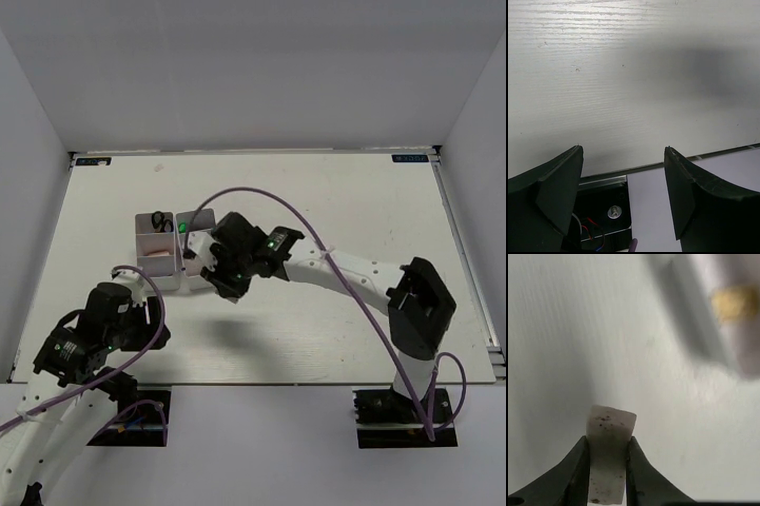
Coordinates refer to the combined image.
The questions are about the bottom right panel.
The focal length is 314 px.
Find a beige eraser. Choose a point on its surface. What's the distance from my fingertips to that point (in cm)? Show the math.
Where the fingertips would meet: pixel (608, 443), depth ≈ 14.9 cm
Beige eraser: pixel (735, 302), depth ≈ 22.2 cm
Ahead = object depth - fingertip depth = 22.2 - 14.9 = 7.3 cm
Right of the fingertips ≈ 8.7 cm
Down from the fingertips ≈ -9.2 cm
Total distance = sqrt(ahead^2 + right^2 + down^2) = sqrt(7.3^2 + 8.7^2 + (-9.2)^2) = 14.6 cm
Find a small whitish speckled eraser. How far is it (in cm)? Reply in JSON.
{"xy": [611, 423], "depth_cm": 13.5}
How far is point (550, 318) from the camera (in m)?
0.238
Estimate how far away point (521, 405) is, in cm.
25.7
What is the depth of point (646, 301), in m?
0.232
